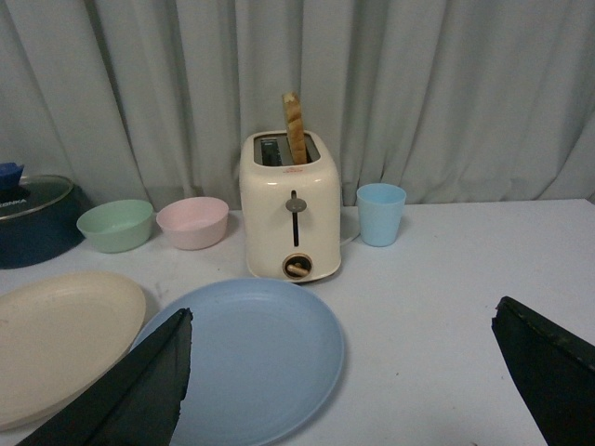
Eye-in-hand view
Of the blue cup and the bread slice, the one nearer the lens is the bread slice.
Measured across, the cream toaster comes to 12.4 centimeters.
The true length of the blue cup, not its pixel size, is 10.5 centimeters.
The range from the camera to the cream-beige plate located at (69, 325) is 45.6 centimeters.
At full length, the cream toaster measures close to 17.9 centimeters.
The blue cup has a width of 6.4 centimeters.
